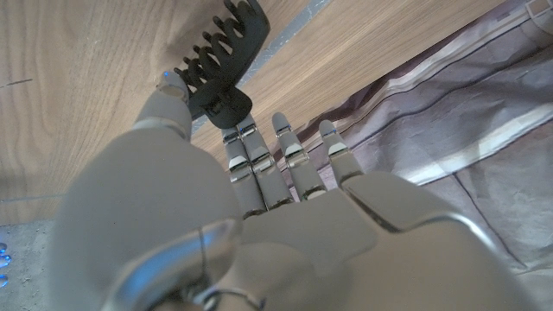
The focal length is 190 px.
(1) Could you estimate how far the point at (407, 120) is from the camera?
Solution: About 0.376m.
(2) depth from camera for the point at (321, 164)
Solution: Approximately 0.443m.
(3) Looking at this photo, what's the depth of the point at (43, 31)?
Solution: Somewhere near 0.153m.
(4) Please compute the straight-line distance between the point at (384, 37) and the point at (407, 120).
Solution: Straight line: 0.161m.
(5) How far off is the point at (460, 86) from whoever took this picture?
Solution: Estimated at 0.346m.
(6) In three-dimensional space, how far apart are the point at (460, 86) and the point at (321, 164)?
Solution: About 0.275m.
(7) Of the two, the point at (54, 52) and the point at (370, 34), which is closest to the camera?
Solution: It looks like the point at (54, 52) is nearer.
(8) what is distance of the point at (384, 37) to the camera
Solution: Looks like 0.289m.
